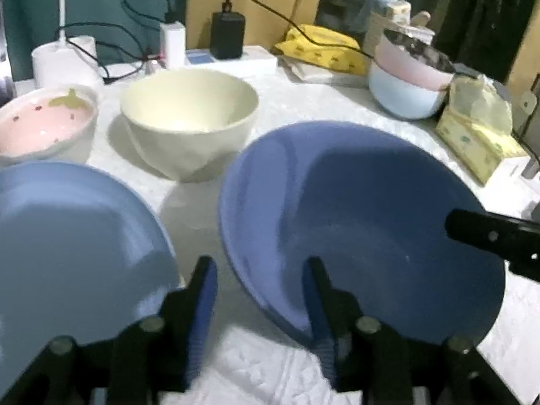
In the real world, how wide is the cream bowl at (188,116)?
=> approximately 10.4 cm
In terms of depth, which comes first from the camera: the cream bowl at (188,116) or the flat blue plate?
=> the flat blue plate
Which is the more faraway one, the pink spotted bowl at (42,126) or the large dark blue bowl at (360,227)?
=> the pink spotted bowl
